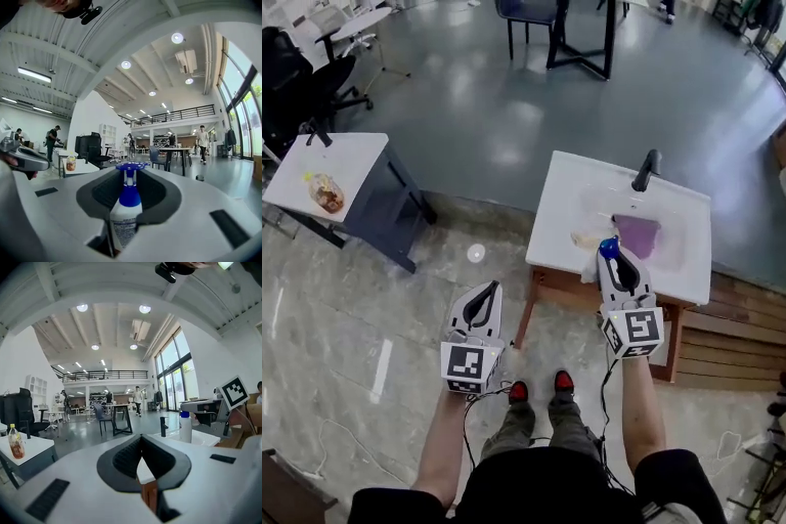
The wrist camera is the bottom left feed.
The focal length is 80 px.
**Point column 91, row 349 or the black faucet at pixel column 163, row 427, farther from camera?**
point column 91, row 349

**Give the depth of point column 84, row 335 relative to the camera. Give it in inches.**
187.3

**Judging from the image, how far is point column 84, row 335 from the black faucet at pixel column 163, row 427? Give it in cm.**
738.1

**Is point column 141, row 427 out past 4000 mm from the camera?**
no

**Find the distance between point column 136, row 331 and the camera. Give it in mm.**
3781

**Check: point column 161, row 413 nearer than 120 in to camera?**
no

